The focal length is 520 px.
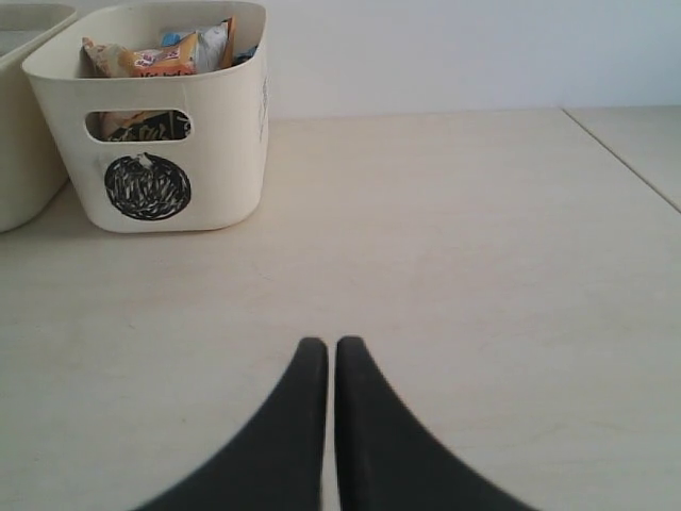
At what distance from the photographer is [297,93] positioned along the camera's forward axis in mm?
647

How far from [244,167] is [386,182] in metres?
0.158

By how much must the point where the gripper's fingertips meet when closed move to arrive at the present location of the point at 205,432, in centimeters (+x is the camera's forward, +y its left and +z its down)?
(18.0, 7.5, 8.2)

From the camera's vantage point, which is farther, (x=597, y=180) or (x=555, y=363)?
(x=597, y=180)

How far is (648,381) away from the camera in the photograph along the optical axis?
0.328m

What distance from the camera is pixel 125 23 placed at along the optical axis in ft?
1.837

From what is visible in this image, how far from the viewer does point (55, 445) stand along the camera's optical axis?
0.967ft

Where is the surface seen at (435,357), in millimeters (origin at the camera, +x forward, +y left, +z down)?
(345, -64, 81)

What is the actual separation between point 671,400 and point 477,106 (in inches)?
17.58

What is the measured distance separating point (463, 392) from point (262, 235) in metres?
0.219

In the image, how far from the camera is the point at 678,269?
416 millimetres

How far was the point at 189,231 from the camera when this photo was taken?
0.465 meters

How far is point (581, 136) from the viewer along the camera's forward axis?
2.028 feet

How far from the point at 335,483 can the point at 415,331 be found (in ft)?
0.400

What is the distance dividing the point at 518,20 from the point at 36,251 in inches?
21.95

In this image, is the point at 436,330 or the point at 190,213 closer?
the point at 436,330

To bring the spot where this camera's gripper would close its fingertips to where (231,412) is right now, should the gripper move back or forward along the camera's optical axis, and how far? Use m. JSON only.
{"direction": "forward", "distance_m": 0.192}

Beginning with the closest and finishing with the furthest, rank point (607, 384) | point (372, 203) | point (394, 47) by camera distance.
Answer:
point (607, 384), point (372, 203), point (394, 47)

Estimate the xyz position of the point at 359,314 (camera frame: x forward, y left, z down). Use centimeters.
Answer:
(37.7, -1.5, 5.9)

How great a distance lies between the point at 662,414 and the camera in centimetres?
30.9

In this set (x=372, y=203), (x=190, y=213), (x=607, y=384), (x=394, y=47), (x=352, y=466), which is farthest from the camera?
(x=394, y=47)

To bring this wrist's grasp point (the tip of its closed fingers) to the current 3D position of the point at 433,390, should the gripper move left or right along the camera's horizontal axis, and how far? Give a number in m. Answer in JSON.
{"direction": "right", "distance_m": 0.059}

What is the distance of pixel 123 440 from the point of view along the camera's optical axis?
0.298m

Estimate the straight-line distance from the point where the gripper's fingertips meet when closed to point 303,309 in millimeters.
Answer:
264

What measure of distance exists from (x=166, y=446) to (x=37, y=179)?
0.304 metres

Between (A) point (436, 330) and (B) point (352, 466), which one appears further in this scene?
(A) point (436, 330)

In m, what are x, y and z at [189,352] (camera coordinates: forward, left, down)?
(0.350, 0.099, 0.079)
